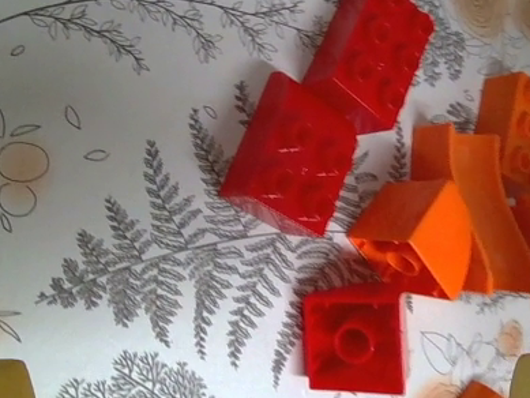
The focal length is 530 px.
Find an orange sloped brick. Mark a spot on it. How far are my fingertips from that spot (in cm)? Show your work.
Where the fingertips would meet: at (273, 380), depth ≈ 9.4 cm
Orange sloped brick: at (412, 232), depth ≈ 17.4 cm
Forward = object depth - fingertip depth = 17.4 - 9.4 = 8.0 cm
Right of the fingertips ≈ 4.7 cm
Down from the fingertips ≈ -1.9 cm
Total distance = √(forward² + right² + down²) = √(8.0² + 4.7² + (-1.9)²) = 9.5 cm
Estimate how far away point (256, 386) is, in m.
0.18
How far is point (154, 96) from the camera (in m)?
0.16
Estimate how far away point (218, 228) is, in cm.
17.1
